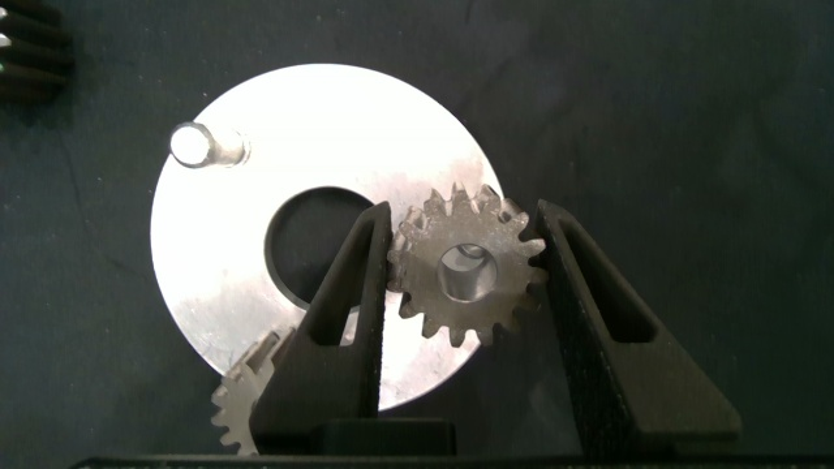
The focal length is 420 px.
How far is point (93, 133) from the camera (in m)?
0.163
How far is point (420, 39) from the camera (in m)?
0.156
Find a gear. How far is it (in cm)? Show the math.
Pixel: (464, 235)
Opposite edges: (410, 317), (523, 211)
Apparent span = √((523 − 410)² + (317 − 211)²) = 155 px
Actual span ≈ 3.8 cm
Depth = focal length × actual span ÷ apparent span = 420 × 3.8 ÷ 155 = 10.3 cm
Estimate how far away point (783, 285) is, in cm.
17.1
